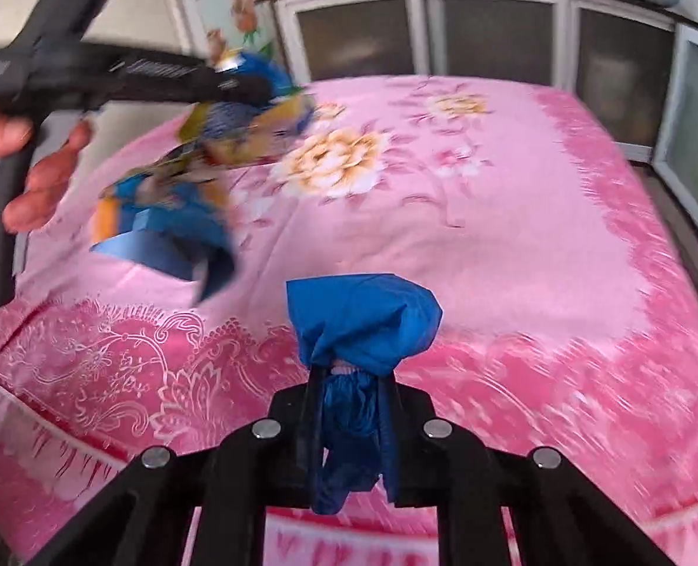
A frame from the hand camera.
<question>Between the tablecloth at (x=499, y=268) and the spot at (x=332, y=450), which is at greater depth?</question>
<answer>the tablecloth at (x=499, y=268)</answer>
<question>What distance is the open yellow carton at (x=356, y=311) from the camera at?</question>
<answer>I'd need a view that shows the open yellow carton, and this one doesn't.</answer>
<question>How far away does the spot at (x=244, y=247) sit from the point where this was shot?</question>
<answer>0.31m</answer>
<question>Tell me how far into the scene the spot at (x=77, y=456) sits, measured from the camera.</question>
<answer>0.18m</answer>
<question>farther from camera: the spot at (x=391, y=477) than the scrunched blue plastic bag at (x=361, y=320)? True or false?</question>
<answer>false</answer>
